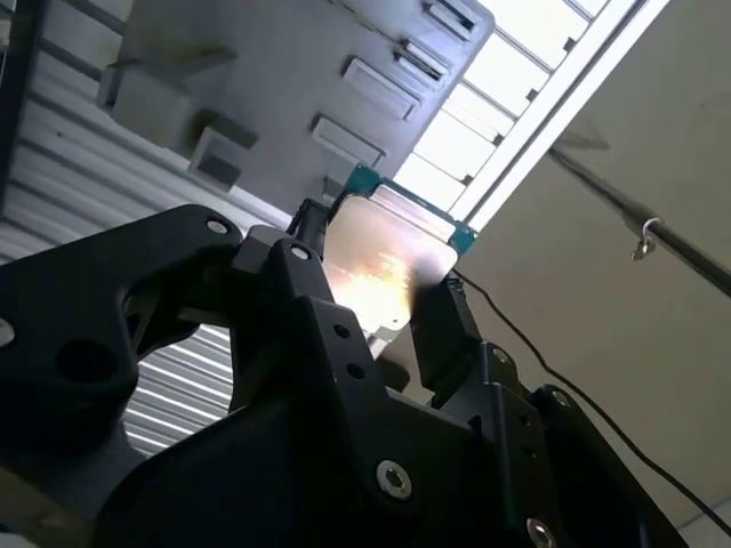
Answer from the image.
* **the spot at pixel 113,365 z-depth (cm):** 6.3
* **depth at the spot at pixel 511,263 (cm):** 134.8
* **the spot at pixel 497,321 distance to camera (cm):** 147.5
